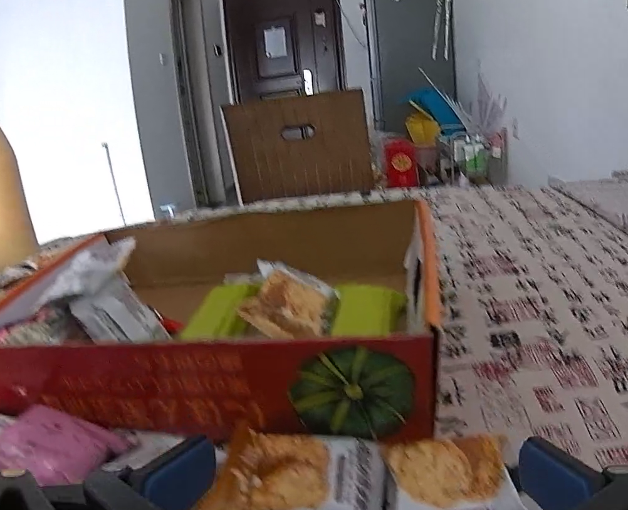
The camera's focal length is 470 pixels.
Find the distance between the point @ (36, 452) and the camera. (Unit: mm) Just the number.
186
How distant is the point @ (36, 452) from the patterned tablecloth @ (618, 348)? (Unit: mm) Just the number.
356
the depth at the patterned tablecloth @ (618, 348)? (Unit: mm) Just the number.
262
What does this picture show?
An open cardboard box with wrapped snacks in and in front of it sits on a patterned tablecloth, with a chair and a dark door in the background.
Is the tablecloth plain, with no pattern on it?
No, the tablecloth is covered in a printed pattern.
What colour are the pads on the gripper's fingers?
Dark blue
